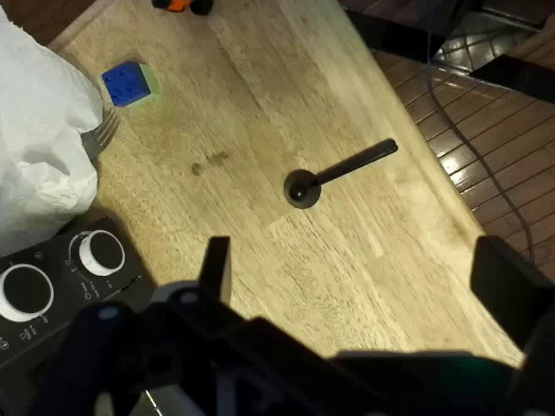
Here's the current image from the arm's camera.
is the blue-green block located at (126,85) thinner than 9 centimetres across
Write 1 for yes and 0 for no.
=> 1
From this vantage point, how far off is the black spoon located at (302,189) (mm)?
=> That's 418 millimetres.
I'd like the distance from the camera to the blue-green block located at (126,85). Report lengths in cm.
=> About 41.7 centimetres from the camera.
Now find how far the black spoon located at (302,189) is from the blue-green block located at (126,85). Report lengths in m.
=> Somewhere around 0.189 metres.
